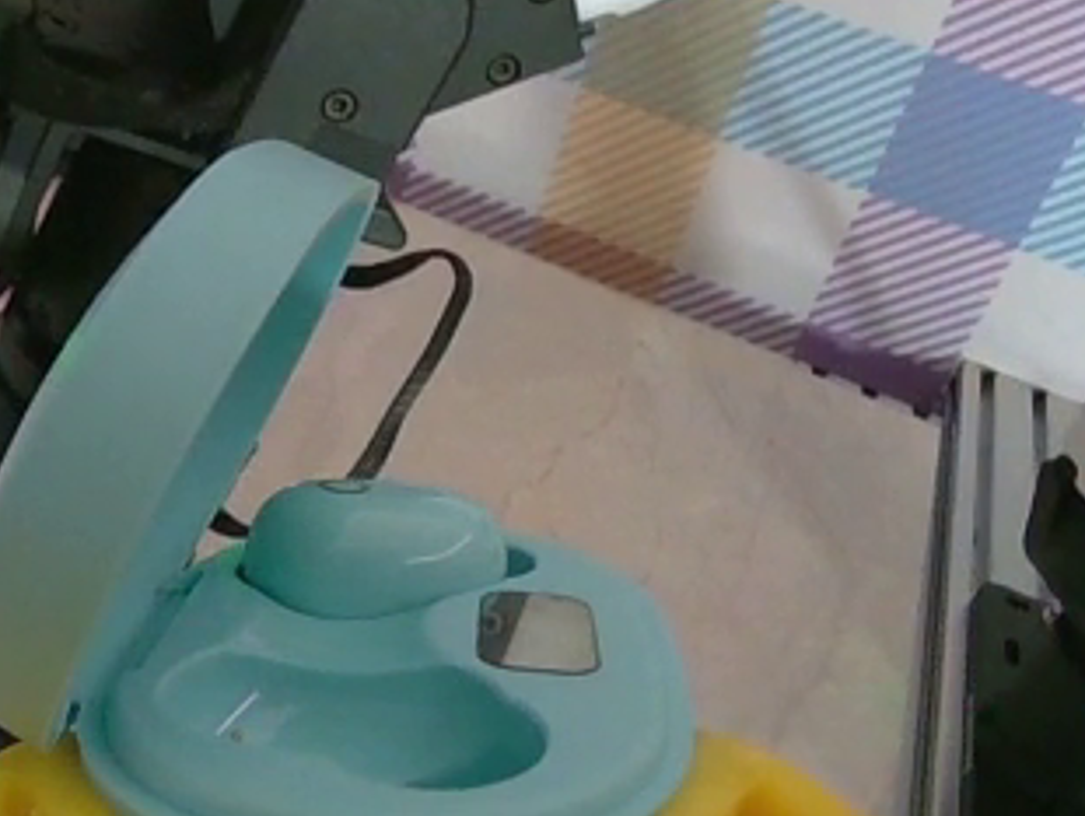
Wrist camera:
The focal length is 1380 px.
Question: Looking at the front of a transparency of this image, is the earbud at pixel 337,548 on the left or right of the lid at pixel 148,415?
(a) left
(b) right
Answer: (b)

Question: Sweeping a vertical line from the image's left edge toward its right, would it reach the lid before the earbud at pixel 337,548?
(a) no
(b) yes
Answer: (b)

